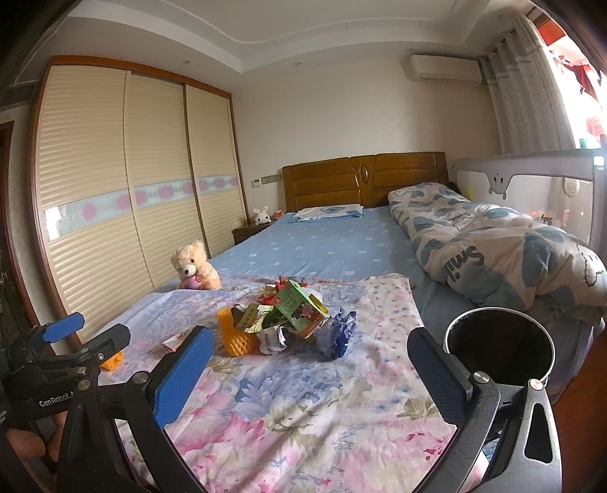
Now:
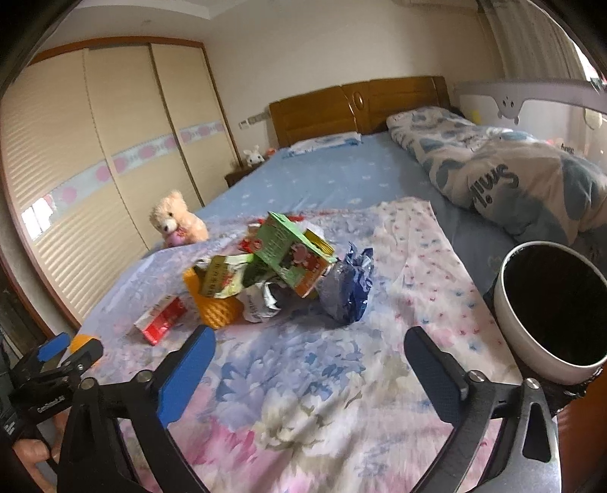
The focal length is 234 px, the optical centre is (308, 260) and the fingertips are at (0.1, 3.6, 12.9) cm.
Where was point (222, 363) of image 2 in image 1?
[240, 379]
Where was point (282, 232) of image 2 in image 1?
[295, 294]
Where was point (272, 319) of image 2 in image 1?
[280, 353]
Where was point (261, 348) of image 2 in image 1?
[271, 371]
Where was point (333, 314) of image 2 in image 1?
[324, 352]
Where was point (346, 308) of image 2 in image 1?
[333, 349]
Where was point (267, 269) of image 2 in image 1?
[280, 318]
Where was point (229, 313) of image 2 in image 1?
[248, 346]
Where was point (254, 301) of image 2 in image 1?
[270, 338]
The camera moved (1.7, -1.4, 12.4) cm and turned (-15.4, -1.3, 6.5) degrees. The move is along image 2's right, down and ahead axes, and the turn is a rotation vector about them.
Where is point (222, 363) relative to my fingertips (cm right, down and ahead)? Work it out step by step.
Match in image 1: (240, 379)
Lens distortion: too large to triangulate
Depth by eye ~ 23.1 cm
Right of the camera ~ -9.7 cm
Down from the camera ~ 11.6 cm
Offset = (right, down, depth) - fingertips = (-9.7, 11.6, 23.1) - (0.1, 3.6, 12.9) = (-9.8, 8.0, 10.2) cm
Between the fingers? no
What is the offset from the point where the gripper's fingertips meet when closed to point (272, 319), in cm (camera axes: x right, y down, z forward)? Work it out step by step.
Match in image 1: (280, 353)
Lens distortion: too large to triangulate
Depth by eye ~ 27.3 cm
Right of the camera ~ -4.3 cm
Down from the camera ~ 7.1 cm
Offset = (right, down, depth) - fingertips = (-4.3, 7.1, 27.3) - (0.1, 3.6, 12.9) = (-4.4, 3.5, 14.4) cm
Between the fingers? no
